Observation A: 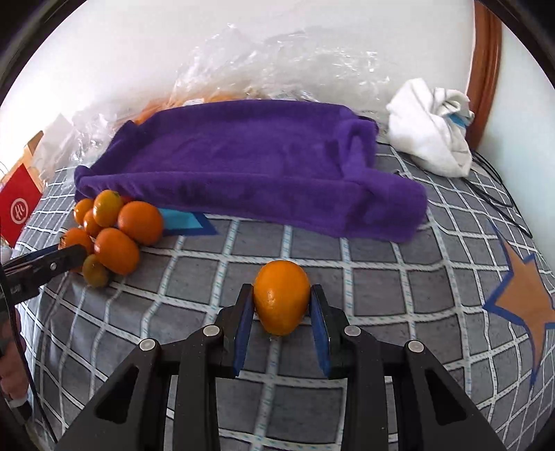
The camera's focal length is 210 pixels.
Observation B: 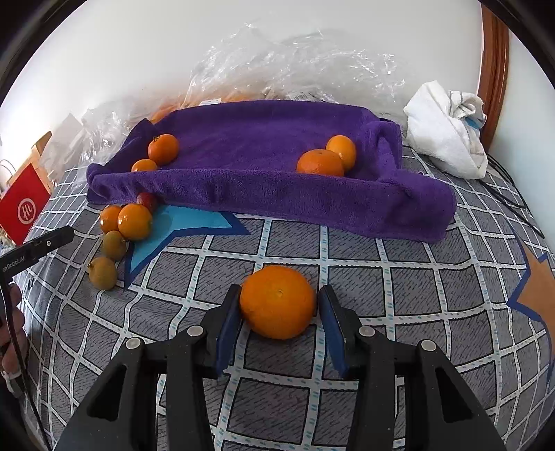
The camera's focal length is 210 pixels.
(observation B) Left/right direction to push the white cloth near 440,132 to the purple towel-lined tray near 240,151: left.
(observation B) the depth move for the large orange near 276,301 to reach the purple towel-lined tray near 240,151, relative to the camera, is farther
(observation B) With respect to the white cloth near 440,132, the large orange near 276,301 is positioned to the left in the frame.
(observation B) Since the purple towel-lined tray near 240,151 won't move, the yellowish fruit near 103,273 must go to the right in the image to meet it.
